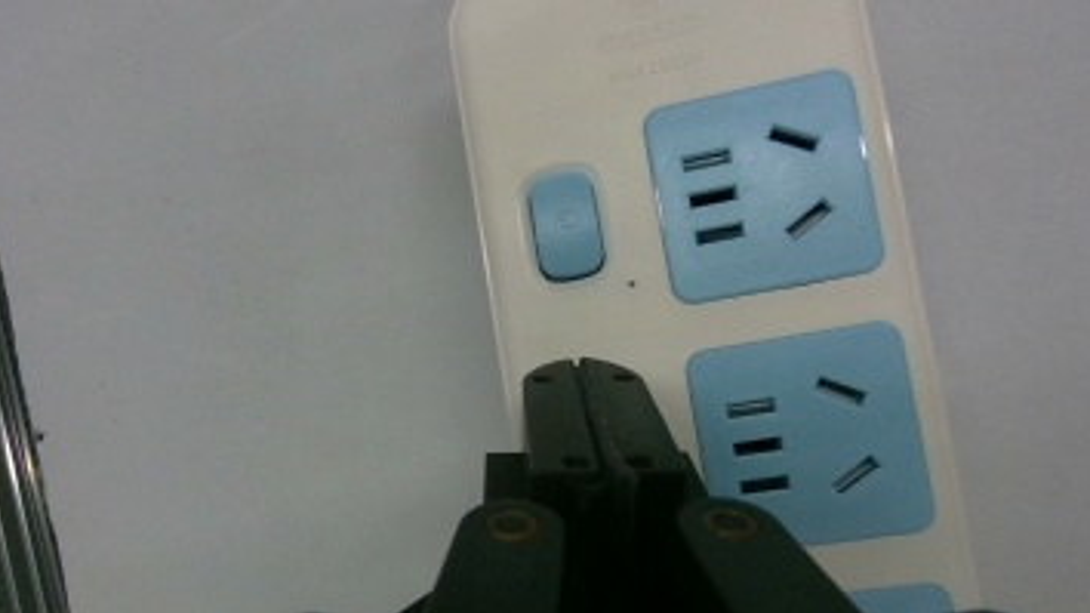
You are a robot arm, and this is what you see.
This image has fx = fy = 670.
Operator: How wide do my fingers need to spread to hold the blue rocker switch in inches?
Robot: It's about 0.4 in across.
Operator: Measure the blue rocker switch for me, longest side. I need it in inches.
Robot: It's 0.8 in long.
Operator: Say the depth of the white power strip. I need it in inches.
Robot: Around 4.4 in.
